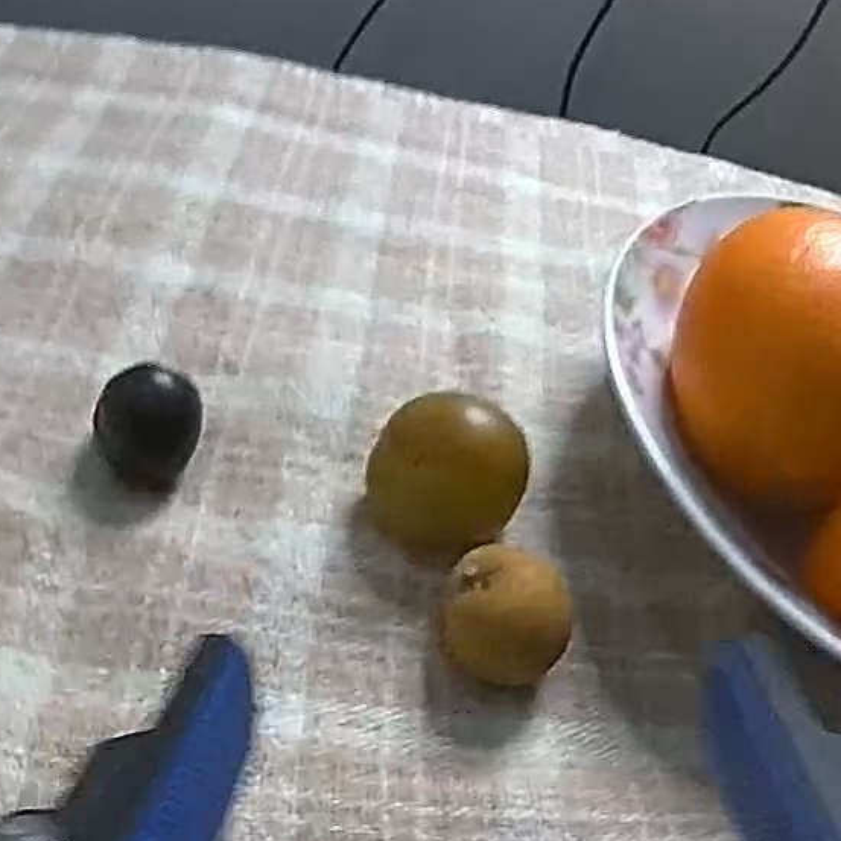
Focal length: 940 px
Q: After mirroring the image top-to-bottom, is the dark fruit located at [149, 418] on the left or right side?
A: left
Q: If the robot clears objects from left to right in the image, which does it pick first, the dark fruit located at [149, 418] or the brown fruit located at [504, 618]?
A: the dark fruit
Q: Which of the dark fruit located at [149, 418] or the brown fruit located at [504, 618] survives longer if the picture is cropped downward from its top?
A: the brown fruit
